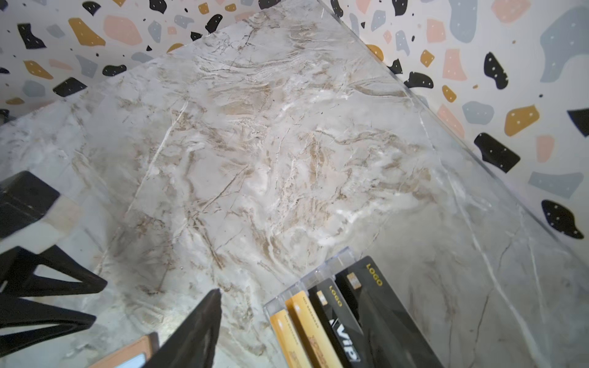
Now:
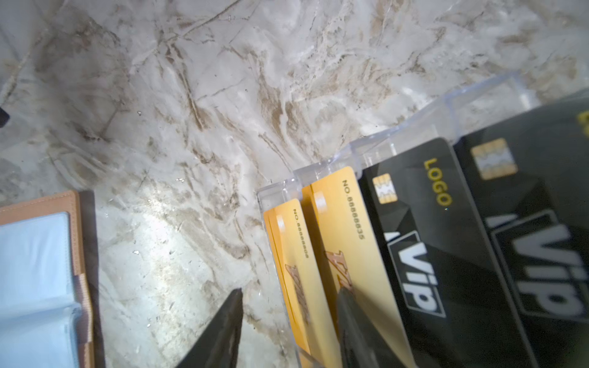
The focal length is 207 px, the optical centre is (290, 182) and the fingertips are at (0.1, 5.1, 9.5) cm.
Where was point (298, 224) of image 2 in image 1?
[288, 324]
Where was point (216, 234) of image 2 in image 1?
[241, 341]
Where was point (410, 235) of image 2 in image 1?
[337, 321]
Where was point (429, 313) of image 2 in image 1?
[355, 360]
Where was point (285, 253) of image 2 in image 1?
[287, 344]
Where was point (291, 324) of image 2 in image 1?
out of view
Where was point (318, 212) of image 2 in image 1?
[298, 313]
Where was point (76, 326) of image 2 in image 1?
out of view
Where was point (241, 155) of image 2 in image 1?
[249, 280]
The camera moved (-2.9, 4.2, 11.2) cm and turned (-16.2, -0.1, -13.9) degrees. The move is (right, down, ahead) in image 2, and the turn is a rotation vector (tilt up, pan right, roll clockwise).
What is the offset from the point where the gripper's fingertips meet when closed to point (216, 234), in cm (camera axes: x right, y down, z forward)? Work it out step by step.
Match in image 1: (241, 341)
Lens distortion: small, but non-square pixels can throw off triangulation
Estimated depth ≈ 15.4 cm
Right of the camera ≈ -5.5 cm
Down from the camera ≈ 3.6 cm
Offset = (right, down, depth) - fingertips = (-5.5, 3.6, 15.4) - (0.1, 5.1, 9.5) = (-5.6, -1.5, 5.9) cm
Between the fingers? no
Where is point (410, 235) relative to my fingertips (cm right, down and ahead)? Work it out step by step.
Match in image 1: (337, 321)
Lens distortion: small
Without the rotation = (337, 321) rotated by (16.2, 0.1, 13.9) degrees = (307, 254)
Disparity in x = 307 - 410 = -103 px
Pixels from centre = 307 - 290 = 17 px
Depth = (focal length · move right - pixels from centre · move ahead) / disparity = (207 · (-2.9) - 17 · 11.2) / (-103) = (-600.3 - 190.4) / (-103) = -790.7 / (-103) = 7.7 cm
Right of the camera ≈ 4.5 cm
Down from the camera ≈ 1.8 cm
Offset = (right, down, depth) - fingertips = (4.5, 1.8, 7.7) - (0.1, 5.1, 9.5) = (4.4, -3.3, -1.8) cm
Between the fingers? no
